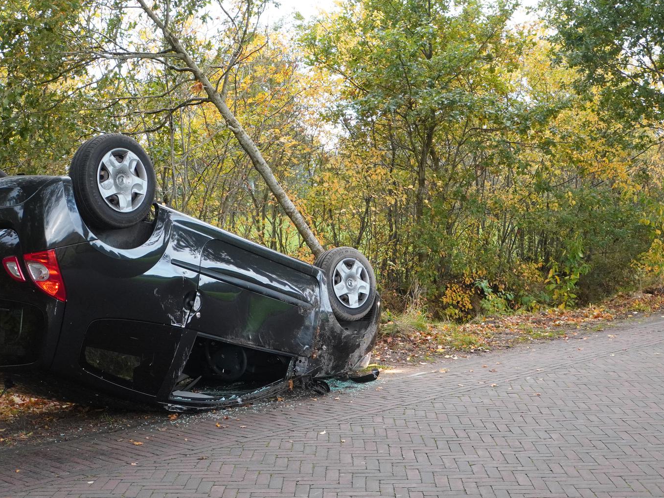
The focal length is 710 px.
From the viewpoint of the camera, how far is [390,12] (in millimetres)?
16362

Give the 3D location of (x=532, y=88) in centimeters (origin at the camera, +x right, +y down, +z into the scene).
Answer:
(575, -460, 2003)

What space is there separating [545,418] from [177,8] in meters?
7.03

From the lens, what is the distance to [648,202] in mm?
16328

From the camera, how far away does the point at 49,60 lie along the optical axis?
849 cm

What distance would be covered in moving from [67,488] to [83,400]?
118 centimetres

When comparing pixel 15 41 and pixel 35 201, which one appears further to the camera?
pixel 15 41

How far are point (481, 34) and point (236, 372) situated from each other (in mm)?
11371

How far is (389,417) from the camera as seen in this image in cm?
606

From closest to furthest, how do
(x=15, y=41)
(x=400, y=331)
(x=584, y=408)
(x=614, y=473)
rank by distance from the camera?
(x=614, y=473) < (x=584, y=408) < (x=15, y=41) < (x=400, y=331)

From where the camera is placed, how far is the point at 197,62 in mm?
10463

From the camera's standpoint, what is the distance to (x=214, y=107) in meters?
12.3

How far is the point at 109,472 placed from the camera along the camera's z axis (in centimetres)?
467

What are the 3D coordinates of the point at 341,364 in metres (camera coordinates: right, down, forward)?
(0.10, 1.13, 6.91)

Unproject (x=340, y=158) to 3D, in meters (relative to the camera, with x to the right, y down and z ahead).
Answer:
(0.19, -1.91, 14.78)

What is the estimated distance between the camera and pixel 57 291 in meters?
4.71

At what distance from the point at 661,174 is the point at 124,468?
74.5 feet

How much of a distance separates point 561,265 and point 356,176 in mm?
6544

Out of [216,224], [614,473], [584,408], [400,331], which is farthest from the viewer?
[216,224]

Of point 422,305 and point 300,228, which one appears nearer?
point 300,228

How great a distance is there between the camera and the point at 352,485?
14.4 feet

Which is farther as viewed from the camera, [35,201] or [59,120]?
[59,120]

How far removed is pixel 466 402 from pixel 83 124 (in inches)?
246
